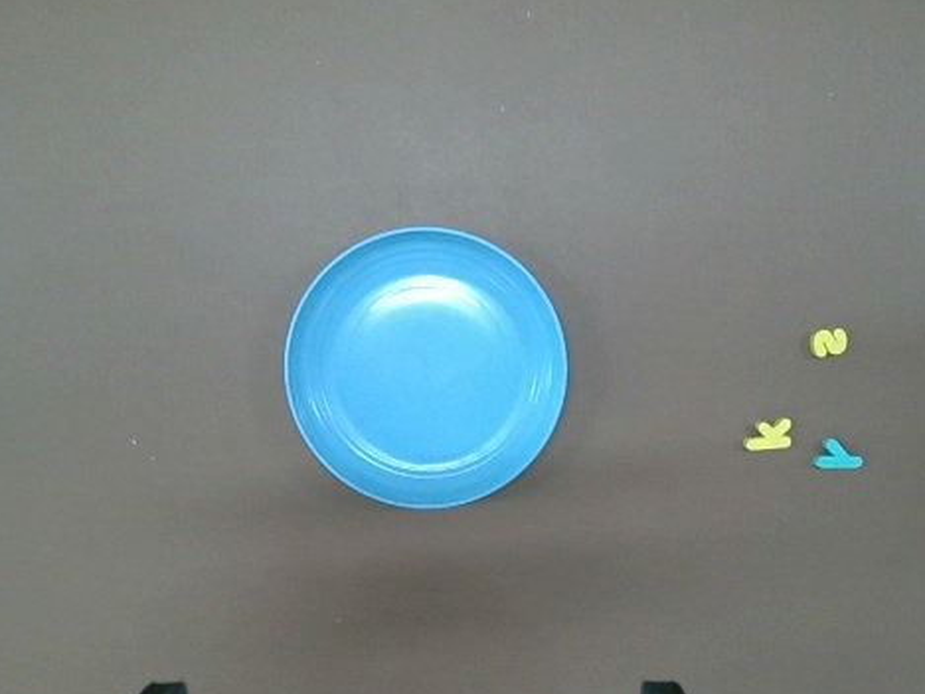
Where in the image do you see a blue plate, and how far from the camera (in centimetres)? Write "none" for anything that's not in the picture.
[427, 366], 55.2 centimeters
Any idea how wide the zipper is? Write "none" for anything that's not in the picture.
none
